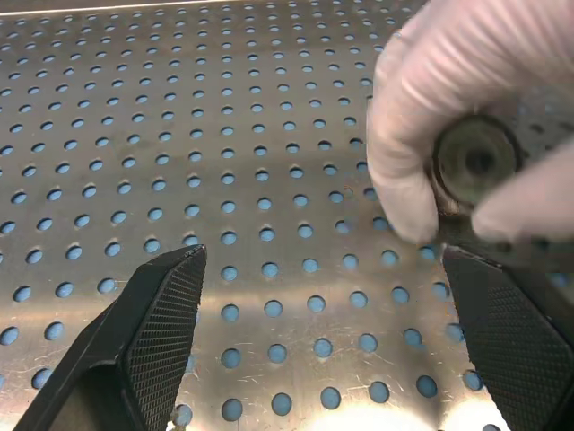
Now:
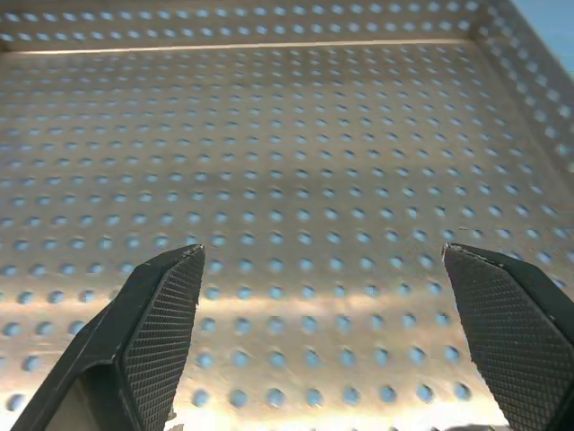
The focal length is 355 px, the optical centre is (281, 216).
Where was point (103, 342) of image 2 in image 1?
on the gripper
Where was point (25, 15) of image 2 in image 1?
out of view
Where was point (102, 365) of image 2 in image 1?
on the gripper
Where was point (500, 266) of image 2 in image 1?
on the gripper
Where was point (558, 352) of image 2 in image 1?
on the gripper
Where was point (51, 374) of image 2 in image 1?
on the gripper
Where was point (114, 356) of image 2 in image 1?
on the gripper
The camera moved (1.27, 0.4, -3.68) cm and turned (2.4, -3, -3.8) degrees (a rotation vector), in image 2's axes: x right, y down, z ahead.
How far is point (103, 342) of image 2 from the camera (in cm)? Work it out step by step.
Match in image 1: it moves with the camera, so can't triangulate
Depth ≈ 5.9 cm
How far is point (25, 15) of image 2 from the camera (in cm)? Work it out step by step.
Match in image 1: out of view, so can't triangulate
Depth ≈ 28.7 cm
